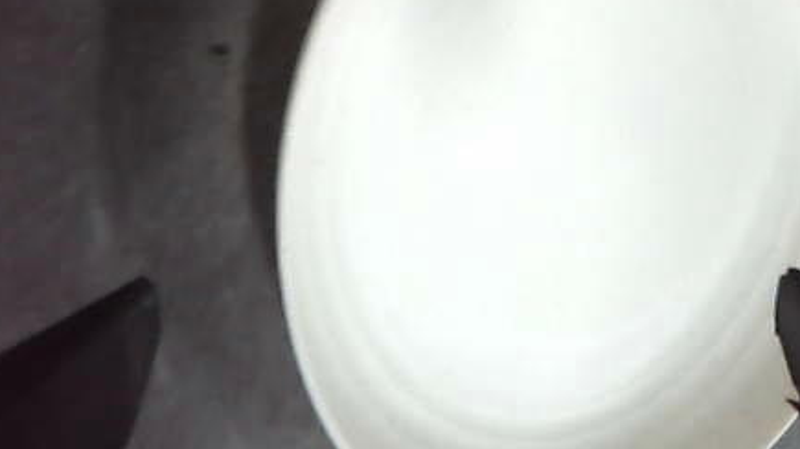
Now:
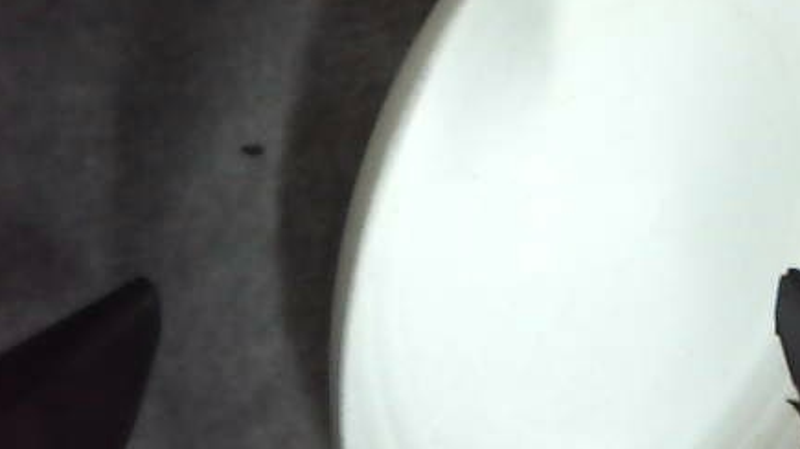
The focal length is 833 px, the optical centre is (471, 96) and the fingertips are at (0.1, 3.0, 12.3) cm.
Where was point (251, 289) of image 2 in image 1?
[220, 168]
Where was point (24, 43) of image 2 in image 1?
out of view
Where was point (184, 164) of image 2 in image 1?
[161, 57]
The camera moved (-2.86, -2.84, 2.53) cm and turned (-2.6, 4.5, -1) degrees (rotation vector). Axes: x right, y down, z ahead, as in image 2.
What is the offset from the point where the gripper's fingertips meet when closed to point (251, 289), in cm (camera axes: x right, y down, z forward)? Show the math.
Same point in image 1: (220, 168)
Lens distortion: small
With the camera's turn undone = (220, 168) rotated by (2.6, -4.5, 1) degrees = (147, 126)
Shift in y = 126 - 289 = -163 px
Pixels from centre = 126 - 96 = 30 px
Depth = (focal length * move down - pixels from centre * move ahead) / shift = (833 * (-2.84) - 30 * 2.53) / (-163) = (-2365.72 - 75.9) / (-163) = -2441.62 / (-163) = 15.0 cm
Right of the camera = (x - centre x) * depth / focal length = (251 - 471) * 15.0 / 833 = -4.0 cm
Down from the camera = (y - centre y) * depth / focal length = (289 - 96) * 15.0 / 833 = 3.5 cm
Offset = (right, down, depth) - fingertips = (-4.0, 3.5, 15.0) - (0.1, 3.0, 12.3) = (-4.1, 0.5, 2.7) cm
Is that point where the fingertips would close? no
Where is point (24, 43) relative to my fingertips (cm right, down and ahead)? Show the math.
Same point in image 1: out of view, so can't triangulate
Depth by eye ~ 12.3 cm
Right of the camera = (x - centre x) * depth / focal length = (24 - 471) * 12.3 / 833 = -6.6 cm
Down from the camera = (y - centre y) * depth / focal length = (43 - 96) * 12.3 / 833 = -0.8 cm
Offset = (right, down, depth) - fingertips = (-6.6, -0.8, 12.3) - (0.1, 3.0, 12.3) = (-6.7, -3.8, 0.0) cm
Is that point where the fingertips would close? no
